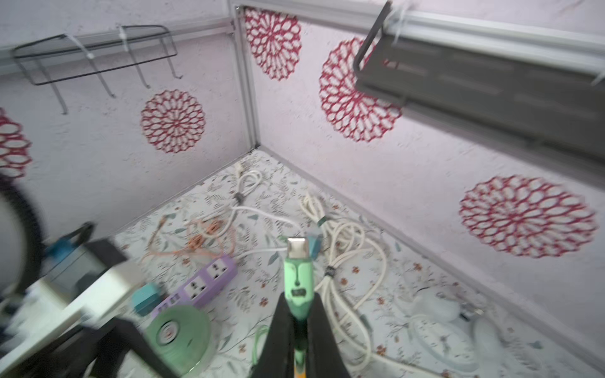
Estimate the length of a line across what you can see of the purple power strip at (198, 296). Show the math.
Physical span ≈ 5.7 cm
Edges: (186, 282), (205, 304)
Span in the image = sqrt((205 - 186)^2 + (304 - 282)^2) = 29 px
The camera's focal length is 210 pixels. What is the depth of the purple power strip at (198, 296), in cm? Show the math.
Depth = focal length * physical span / span in the image = 210 * 5.7 / 29 = 41.3 cm
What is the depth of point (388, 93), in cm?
33.2
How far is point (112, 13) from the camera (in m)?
0.412
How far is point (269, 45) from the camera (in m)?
0.565
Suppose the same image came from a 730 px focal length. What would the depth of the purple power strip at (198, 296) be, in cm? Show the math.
Depth = focal length * physical span / span in the image = 730 * 5.7 / 29 = 143.5 cm
